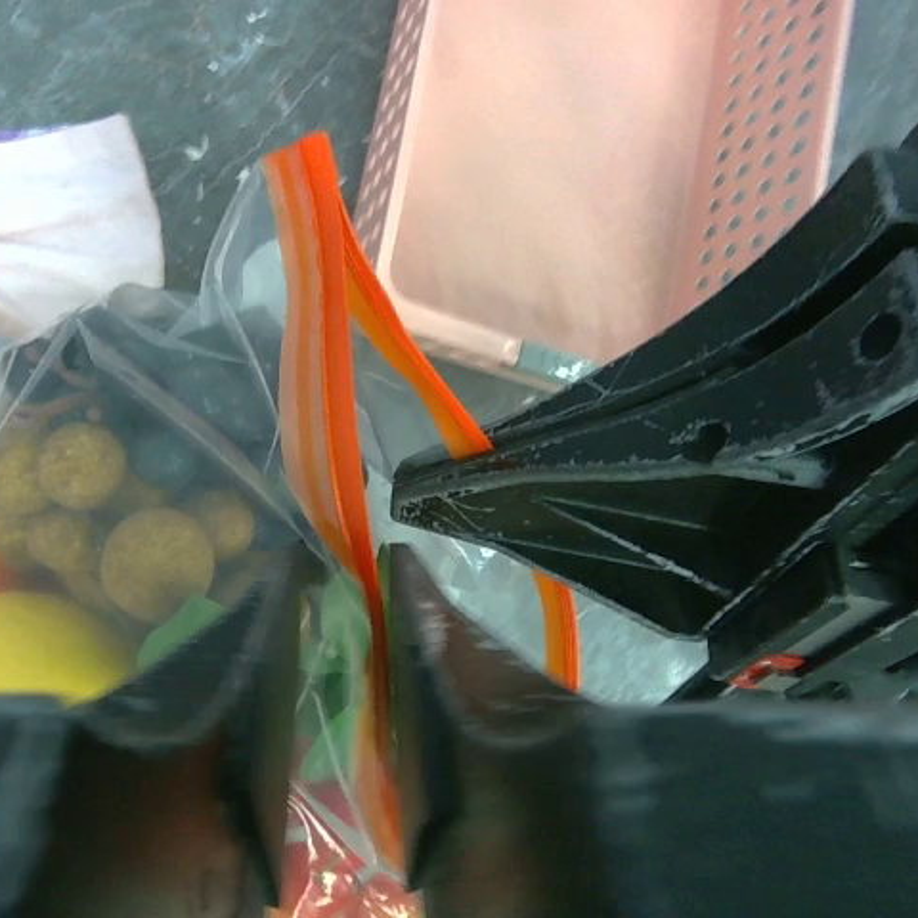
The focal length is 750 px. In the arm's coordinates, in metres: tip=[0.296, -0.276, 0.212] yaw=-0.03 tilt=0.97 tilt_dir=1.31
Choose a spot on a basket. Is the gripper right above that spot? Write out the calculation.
Basket: at (591, 173)
Going straight down, the gripper lands at: (342, 553)
Offset right in the picture ≈ 0.206 m
Offset up in the picture ≈ 0.185 m
Picture right, in the arm's axes = (cos(yaw), sin(yaw)) = (cos(-0.03), sin(-0.03)) = (1.000, -0.030)
Picture up, in the arm's axes = (-sin(yaw), cos(yaw)) = (0.030, 1.000)
Move = offset right · picture right + offset up · picture up = 0.206 · (1.000, -0.030) + 0.185 · (0.030, 1.000) = (0.212, 0.179) m
Goal = tip + move = (0.296, -0.276) + (0.212, 0.179) = (0.508, -0.097) m
Distance to move = √(0.212² + 0.179²) = 0.277 m
Lined up (within 0.02 m)? 0.277 ≥ 0.02, so no
